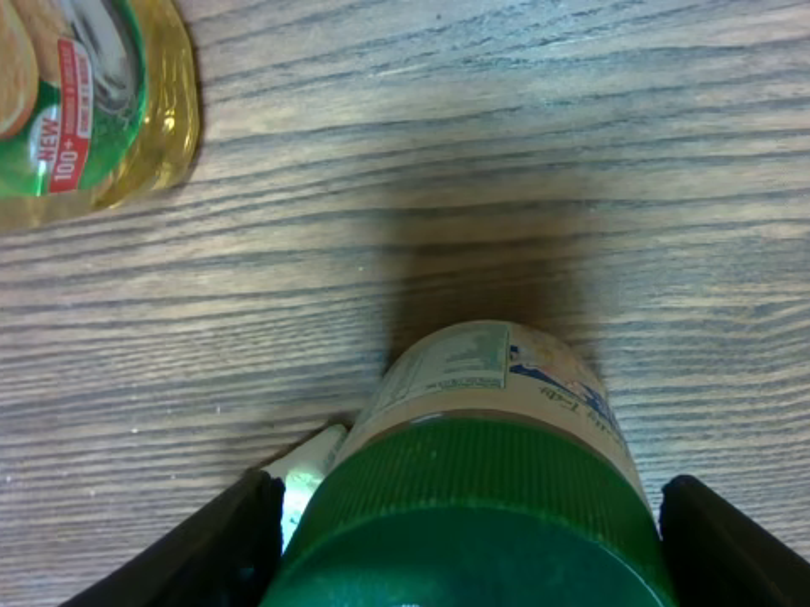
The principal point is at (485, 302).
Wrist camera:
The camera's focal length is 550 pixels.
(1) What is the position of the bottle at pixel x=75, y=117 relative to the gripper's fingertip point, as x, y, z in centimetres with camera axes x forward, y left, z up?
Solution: (0.7, 7.7, 6.9)
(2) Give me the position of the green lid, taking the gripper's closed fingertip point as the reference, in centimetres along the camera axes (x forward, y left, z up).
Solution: (-2.5, 0.1, 0.8)
